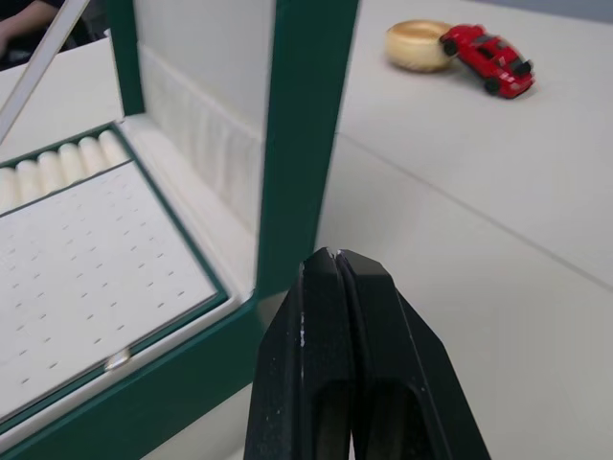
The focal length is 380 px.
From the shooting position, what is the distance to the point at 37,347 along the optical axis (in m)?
0.15

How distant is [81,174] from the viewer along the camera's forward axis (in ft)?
0.80

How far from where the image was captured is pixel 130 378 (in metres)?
0.14

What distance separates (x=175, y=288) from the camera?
16.3cm

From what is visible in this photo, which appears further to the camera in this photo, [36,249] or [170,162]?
[170,162]

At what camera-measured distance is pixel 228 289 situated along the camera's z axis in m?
0.16

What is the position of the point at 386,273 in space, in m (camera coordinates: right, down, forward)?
(0.017, 0.009, 0.076)

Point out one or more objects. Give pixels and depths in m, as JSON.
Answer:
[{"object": "red toy car", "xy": [487, 60], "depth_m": 0.363}]

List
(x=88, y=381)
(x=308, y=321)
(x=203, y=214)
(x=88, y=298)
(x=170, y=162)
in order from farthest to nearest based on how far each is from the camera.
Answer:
(x=170, y=162)
(x=203, y=214)
(x=88, y=298)
(x=88, y=381)
(x=308, y=321)

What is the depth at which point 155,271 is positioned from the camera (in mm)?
172

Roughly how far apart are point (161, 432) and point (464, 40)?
1.357 ft

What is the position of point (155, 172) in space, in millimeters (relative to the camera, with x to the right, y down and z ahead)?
(-96, -36, 239)

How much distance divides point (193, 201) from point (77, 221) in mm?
65

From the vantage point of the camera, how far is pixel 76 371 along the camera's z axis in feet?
0.45

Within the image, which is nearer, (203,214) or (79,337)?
(79,337)

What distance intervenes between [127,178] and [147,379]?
0.14m

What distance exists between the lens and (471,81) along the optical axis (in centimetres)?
39.8

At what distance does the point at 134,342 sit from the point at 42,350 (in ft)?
0.12
